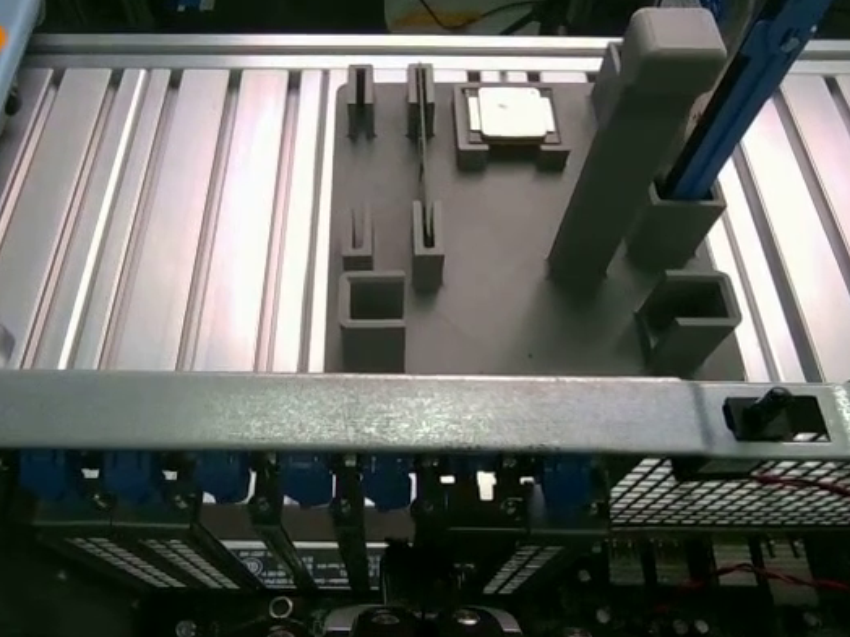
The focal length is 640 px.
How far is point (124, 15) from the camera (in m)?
1.224
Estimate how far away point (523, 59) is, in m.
0.432
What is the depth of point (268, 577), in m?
0.224
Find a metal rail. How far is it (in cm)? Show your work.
Location: (352, 409)
Edges: (399, 451), (400, 375)
Size in the image = √((400 − 399)² + (451 − 375)²) = 76 px
Actual size ≈ 1.6 cm
Depth = focal length × actual size ÷ size in the image = 640 × 1.6 ÷ 76 = 13.5 cm
